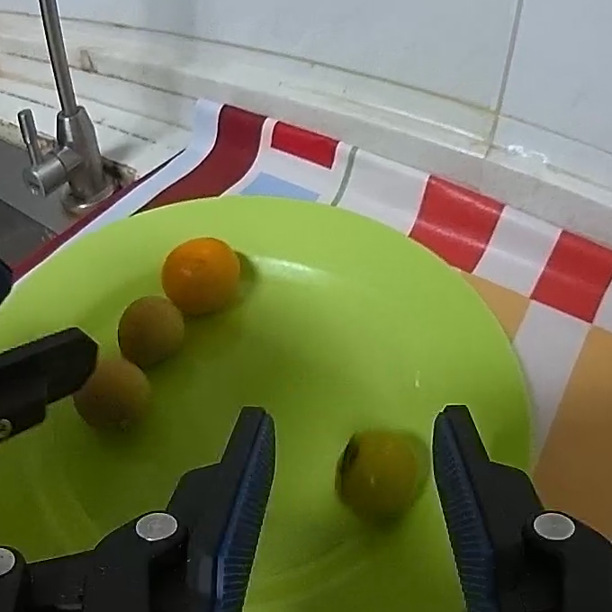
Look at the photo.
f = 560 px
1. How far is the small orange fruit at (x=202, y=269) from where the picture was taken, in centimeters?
The depth is 21.9 cm.
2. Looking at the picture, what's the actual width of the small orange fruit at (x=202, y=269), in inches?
Looks like 1.3 in.
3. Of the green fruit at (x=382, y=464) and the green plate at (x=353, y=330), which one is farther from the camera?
The green plate is farther.
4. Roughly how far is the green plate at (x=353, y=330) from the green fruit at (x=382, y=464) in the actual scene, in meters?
Best guess: 0.075 m.
